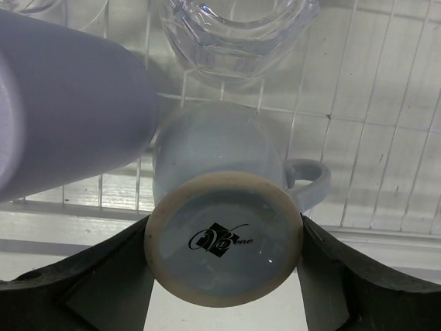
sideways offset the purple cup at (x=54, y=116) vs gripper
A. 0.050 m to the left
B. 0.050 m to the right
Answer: A
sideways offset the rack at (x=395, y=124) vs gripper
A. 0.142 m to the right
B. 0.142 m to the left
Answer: A
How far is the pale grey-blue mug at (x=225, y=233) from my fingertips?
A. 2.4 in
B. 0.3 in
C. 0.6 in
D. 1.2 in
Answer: D
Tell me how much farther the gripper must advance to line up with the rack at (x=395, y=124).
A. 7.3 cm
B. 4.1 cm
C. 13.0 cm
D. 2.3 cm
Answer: C
